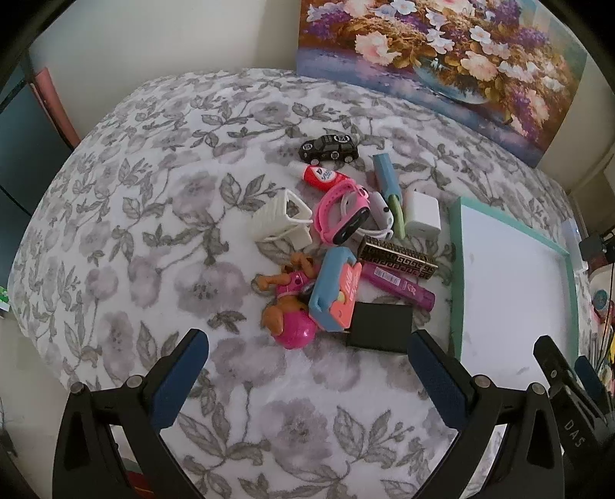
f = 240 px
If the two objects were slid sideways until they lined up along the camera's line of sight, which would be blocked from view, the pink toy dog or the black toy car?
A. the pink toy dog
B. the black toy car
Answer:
B
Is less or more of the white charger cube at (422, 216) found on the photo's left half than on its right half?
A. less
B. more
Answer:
A
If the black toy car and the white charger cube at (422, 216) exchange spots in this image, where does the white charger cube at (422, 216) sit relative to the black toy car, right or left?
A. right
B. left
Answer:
B
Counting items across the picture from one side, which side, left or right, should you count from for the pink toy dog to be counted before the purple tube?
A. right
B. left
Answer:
B
